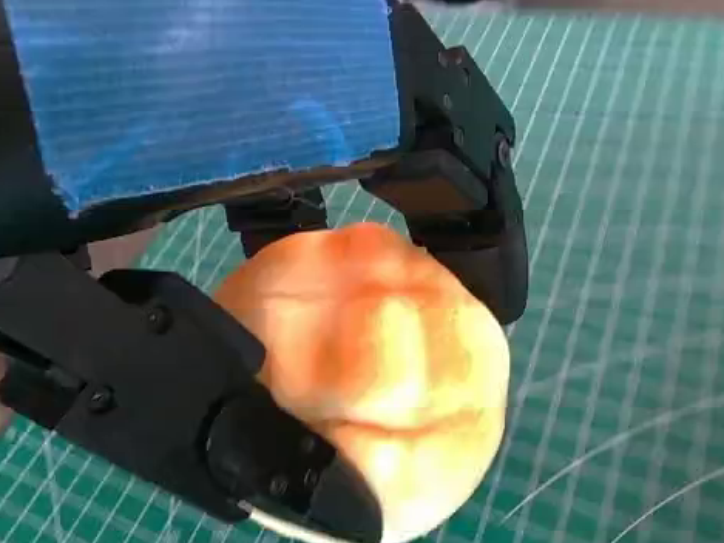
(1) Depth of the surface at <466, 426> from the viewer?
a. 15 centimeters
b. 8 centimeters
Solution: a. 15 centimeters
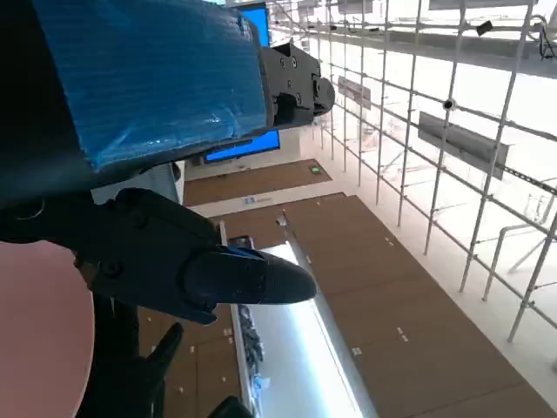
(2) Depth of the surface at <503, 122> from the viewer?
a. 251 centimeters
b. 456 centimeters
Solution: a. 251 centimeters
